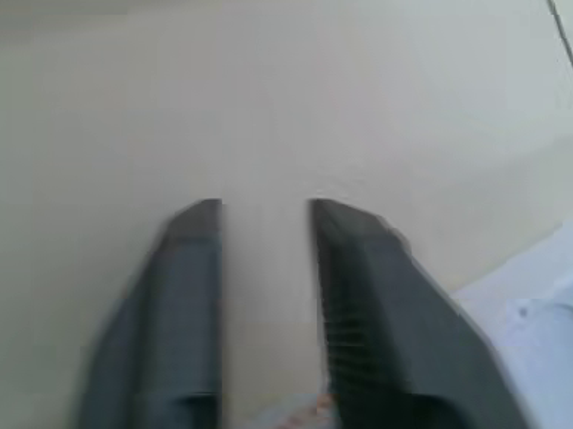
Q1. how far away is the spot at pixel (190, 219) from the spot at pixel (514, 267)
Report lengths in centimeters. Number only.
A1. 8.6

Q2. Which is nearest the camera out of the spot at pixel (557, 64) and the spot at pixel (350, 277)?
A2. spot at pixel (350, 277)

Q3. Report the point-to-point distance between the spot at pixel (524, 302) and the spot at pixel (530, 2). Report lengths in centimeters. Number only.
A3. 8.7

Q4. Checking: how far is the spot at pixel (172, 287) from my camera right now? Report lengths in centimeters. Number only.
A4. 6.7

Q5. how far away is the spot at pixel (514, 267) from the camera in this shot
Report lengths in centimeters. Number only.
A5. 13.8

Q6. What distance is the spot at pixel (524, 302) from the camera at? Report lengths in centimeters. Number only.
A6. 12.0

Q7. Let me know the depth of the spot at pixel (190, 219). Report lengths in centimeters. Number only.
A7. 8.2

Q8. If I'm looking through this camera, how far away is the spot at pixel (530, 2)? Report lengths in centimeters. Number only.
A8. 16.1

